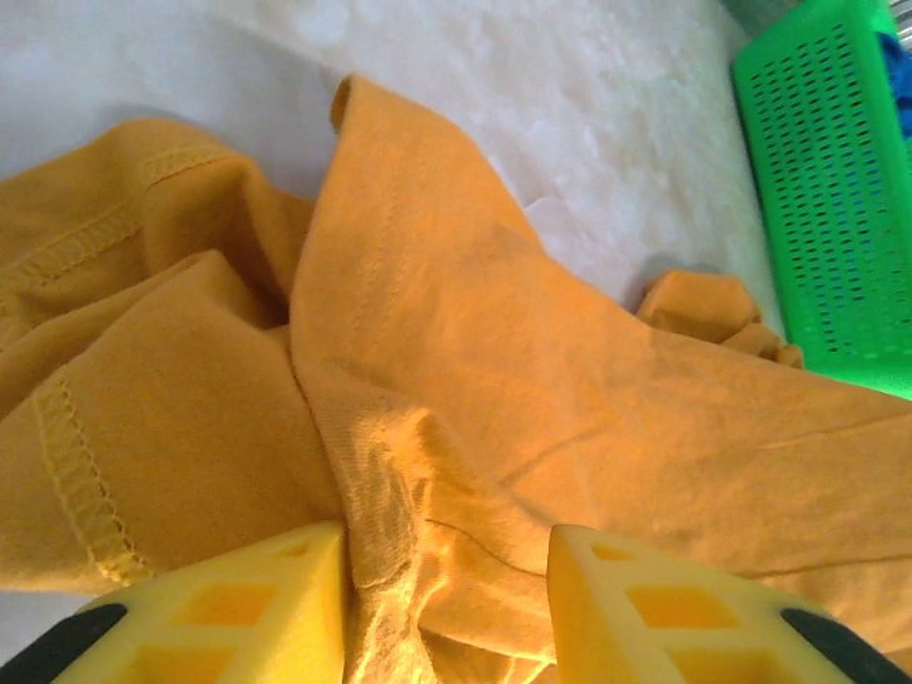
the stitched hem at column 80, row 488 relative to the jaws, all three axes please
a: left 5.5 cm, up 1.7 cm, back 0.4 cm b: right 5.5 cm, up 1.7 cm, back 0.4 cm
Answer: a
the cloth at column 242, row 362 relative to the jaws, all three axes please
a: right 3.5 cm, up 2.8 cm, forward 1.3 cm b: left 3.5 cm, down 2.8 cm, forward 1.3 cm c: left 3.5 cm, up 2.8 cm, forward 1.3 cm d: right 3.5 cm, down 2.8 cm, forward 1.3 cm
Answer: c
